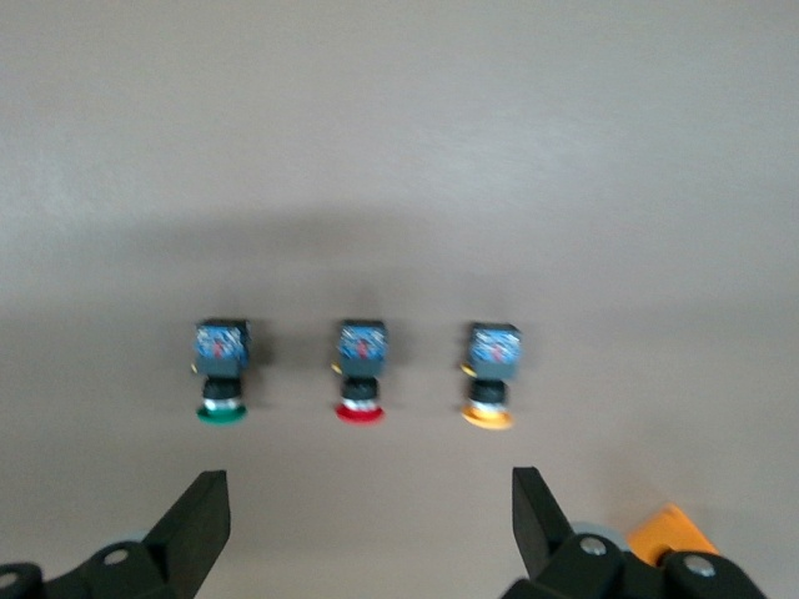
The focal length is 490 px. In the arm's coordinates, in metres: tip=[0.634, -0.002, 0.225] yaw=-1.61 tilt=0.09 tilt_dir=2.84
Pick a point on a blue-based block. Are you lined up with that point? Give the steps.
Blue-based block: at (365, 337)
Where the gripper would land: (392, 320)
Offset right in the picture ≈ -0.020 m
Offset up in the picture ≈ -0.006 m
Picture right, in the arm's axes = (cos(yaw), sin(yaw)) = (cos(-1.61), sin(-1.61)) = (-0.039, -0.999)
Picture up, in the arm's axes = (-sin(yaw), cos(yaw)) = (0.999, -0.039)
Move = offset right × picture right + offset up × picture up = -0.020 × (-0.039, -0.999) + (-0.006) × (0.999, -0.039) = (-0.005, 0.020) m
Goal = tip + move = (0.634, -0.002) + (-0.005, 0.020) = (0.629, 0.018) m
Distance to move = √((-0.005)² + 0.020²) = 0.021 m
Lined up (within 0.02 m)? 0.021 ≥ 0.02, so no
